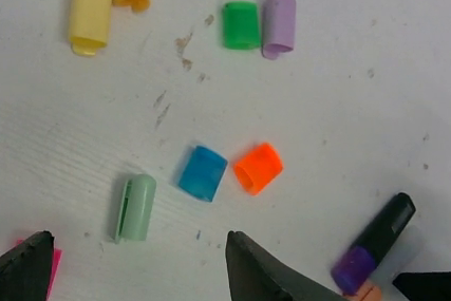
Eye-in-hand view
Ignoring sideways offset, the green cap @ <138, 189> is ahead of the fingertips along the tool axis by 3.0in.
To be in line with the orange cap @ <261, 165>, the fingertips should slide 2.9in to the right.
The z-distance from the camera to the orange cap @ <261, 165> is 11.4in.
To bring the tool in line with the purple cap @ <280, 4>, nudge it right.
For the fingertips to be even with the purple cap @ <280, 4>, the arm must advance 8.1in.
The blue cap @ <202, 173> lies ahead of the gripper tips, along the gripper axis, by 3.9in.
